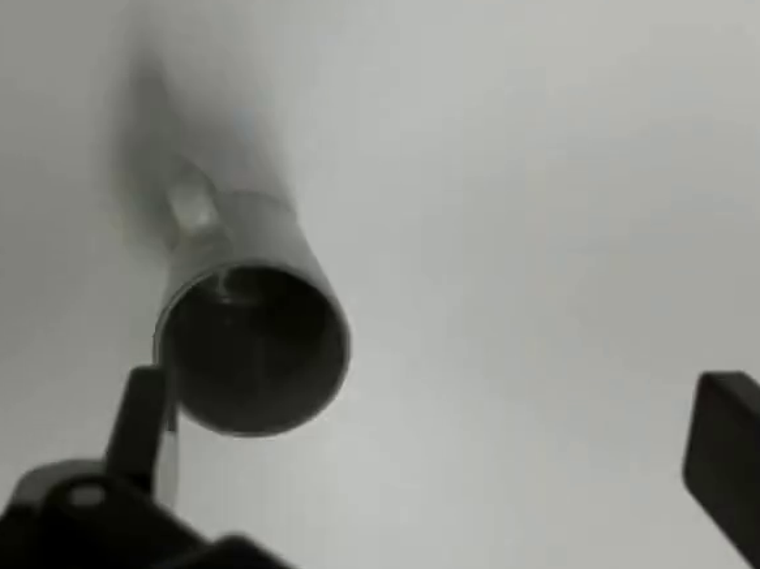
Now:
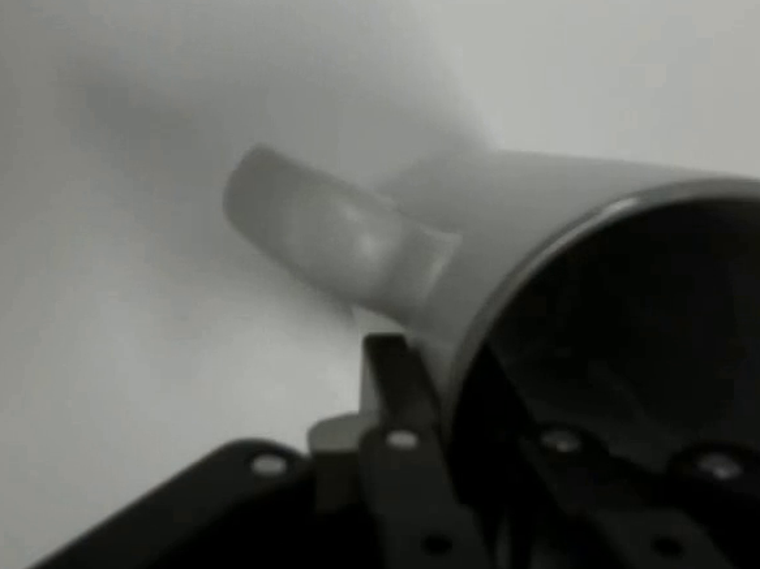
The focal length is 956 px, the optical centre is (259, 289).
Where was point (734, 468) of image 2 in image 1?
on the gripper
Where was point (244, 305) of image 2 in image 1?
hidden
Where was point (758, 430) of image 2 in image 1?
moved
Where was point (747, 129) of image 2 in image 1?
[588, 374]
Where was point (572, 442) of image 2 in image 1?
on the gripper
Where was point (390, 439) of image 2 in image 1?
on the gripper
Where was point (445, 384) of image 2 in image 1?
on the gripper
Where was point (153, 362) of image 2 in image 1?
hidden
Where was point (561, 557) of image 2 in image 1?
on the gripper
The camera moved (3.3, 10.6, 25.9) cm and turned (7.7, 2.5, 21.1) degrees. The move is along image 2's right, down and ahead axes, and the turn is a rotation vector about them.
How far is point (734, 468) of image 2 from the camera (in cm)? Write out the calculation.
In image 1: it moves with the camera, so can't triangulate
Depth ~ 12.0 cm
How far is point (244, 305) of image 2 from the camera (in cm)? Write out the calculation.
In image 1: hidden, so can't triangulate
Depth ~ 28.1 cm
